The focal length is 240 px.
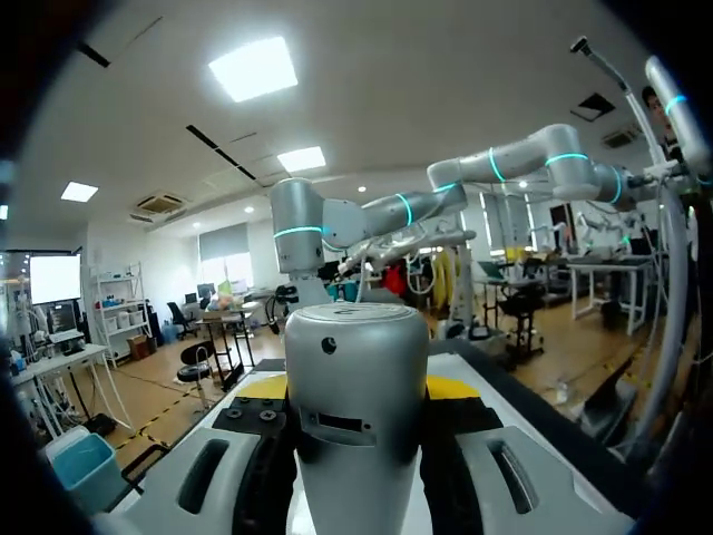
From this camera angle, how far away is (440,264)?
144.23 inches

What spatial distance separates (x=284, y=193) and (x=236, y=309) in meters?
1.997

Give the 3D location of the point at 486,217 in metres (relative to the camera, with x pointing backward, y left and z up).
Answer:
(-5.045, -3.015, 1.402)

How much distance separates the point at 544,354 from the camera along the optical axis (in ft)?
5.388

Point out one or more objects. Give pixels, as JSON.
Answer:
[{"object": "probe", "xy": [357, 380]}]

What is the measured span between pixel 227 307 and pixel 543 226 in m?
5.561

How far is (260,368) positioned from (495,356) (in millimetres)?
1903

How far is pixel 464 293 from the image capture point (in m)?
2.150

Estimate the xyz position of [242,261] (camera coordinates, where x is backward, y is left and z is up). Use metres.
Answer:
(-4.867, 2.715, 0.324)

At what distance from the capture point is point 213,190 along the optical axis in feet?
10.395

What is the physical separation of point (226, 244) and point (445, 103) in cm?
508.4

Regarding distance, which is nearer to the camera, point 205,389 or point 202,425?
point 202,425

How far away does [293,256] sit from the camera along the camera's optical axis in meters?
0.434

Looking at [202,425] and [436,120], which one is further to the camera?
[436,120]

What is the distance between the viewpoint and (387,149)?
308.3 centimetres

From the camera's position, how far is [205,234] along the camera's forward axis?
4723 mm

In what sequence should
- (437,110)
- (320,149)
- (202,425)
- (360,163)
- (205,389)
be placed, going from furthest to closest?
1. (360,163)
2. (320,149)
3. (437,110)
4. (205,389)
5. (202,425)

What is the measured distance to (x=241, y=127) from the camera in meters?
1.866
